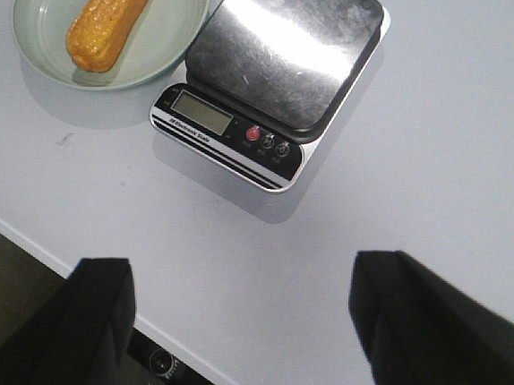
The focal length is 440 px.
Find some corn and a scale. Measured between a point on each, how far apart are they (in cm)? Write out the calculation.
Corn: pixel (96, 38), depth ≈ 40.1 cm
Scale: pixel (267, 74), depth ≈ 37.7 cm
Offset in the image plane ≈ 15.7 cm
Depth offset = 40.1 − 37.7 = 2.4 cm
Straight-line distance = √(offset in the image plane² + depth offset²) = √(15.7² + 2.4²) = 15.9 cm
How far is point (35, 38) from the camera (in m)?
0.444
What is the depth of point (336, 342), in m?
0.343
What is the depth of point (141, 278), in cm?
37.2
